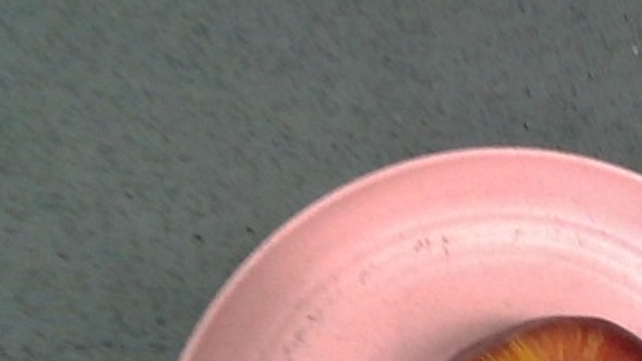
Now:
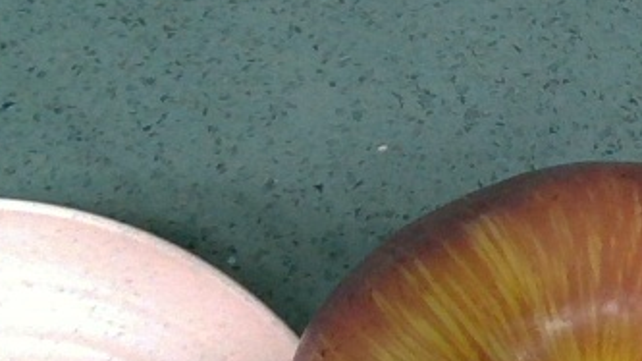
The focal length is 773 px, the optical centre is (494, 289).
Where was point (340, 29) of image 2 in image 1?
out of view
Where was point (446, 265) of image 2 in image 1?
moved
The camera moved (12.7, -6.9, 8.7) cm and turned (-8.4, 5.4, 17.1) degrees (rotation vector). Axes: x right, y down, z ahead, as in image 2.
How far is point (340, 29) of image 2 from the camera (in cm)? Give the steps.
Match in image 1: out of view, so can't triangulate
Depth by eye ≈ 24.8 cm
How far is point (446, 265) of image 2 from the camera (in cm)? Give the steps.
Match in image 1: it moved, so can't triangulate
Depth by eye ≈ 8.4 cm
